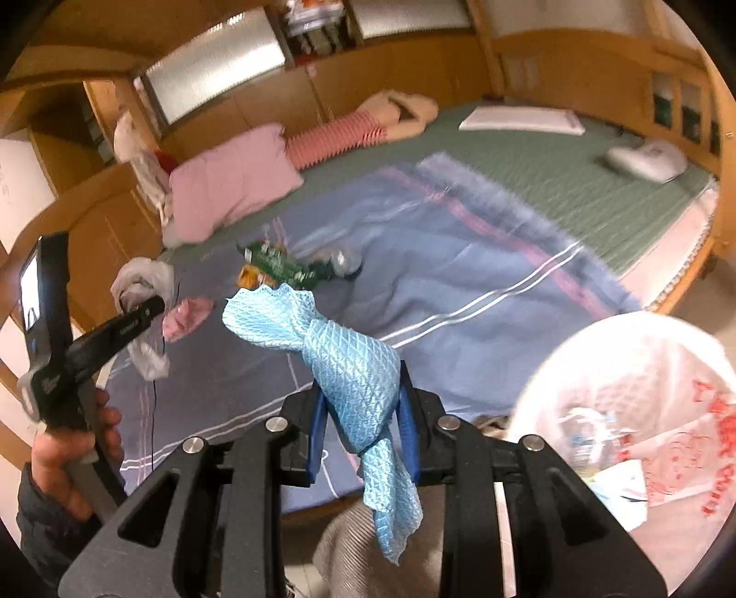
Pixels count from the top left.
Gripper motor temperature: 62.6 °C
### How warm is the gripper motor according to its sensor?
62.6 °C

### Need the farther of the white bag at (138, 281) and the point at (395, 192) from the camera.
The point at (395, 192)

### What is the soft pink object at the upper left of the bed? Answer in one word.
Pillow

### Are the camera and the point at (251, 375) separated by more than 61 centimeters? Return a boolean.
False

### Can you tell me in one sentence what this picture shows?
A black gripper holds a knotted light blue cloth in front of a wooden bed with various items on it, while a hand at the left holds another black device and a bin lined with a whitish bag stands at the lower right.

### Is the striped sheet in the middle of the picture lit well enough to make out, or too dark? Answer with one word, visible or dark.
Visible

